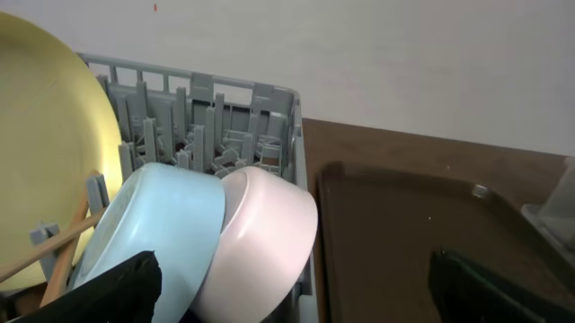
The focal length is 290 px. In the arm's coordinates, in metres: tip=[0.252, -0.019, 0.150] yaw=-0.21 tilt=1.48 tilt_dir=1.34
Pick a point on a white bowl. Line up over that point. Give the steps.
White bowl: pixel (270, 221)
Where the gripper would land: below the picture
Error right in the picture: about -0.002 m
Error up in the picture: about 0.068 m
Picture right, in the arm's axes = (cos(yaw), sin(yaw)) = (cos(-0.21), sin(-0.21)) = (0.978, -0.208)
Picture up, in the arm's axes = (-sin(yaw), cos(yaw)) = (0.208, 0.978)
Move = error right * picture right + error up * picture up = -0.002 * (0.978, -0.208) + 0.068 * (0.208, 0.978) = (0.012, 0.067) m
Goal = tip + move = (0.252, -0.019) + (0.012, 0.067) = (0.264, 0.048) m
Distance to move = sqrt(0.012^2 + 0.067^2) = 0.068 m
Lined up before the move (within 0.02 m)? 0.068 >= 0.02, so no
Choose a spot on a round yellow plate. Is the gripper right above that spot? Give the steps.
Round yellow plate: pixel (58, 125)
Where the gripper would land: below the picture
Error right in the picture: about -0.192 m
Error up in the picture: about 0.167 m
Picture right, in the arm's axes = (cos(yaw), sin(yaw)) = (cos(-0.21), sin(-0.21)) = (0.978, -0.208)
Picture up, in the arm's axes = (-sin(yaw), cos(yaw)) = (0.208, 0.978)
Move = error right * picture right + error up * picture up = -0.192 * (0.978, -0.208) + 0.167 * (0.208, 0.978) = (-0.153, 0.203) m
Goal = tip + move = (0.252, -0.019) + (-0.153, 0.203) = (0.099, 0.184) m
Distance to move = sqrt((-0.153)^2 + 0.203^2) = 0.254 m
Lined up (within 0.02 m)? 0.254 >= 0.02, so no
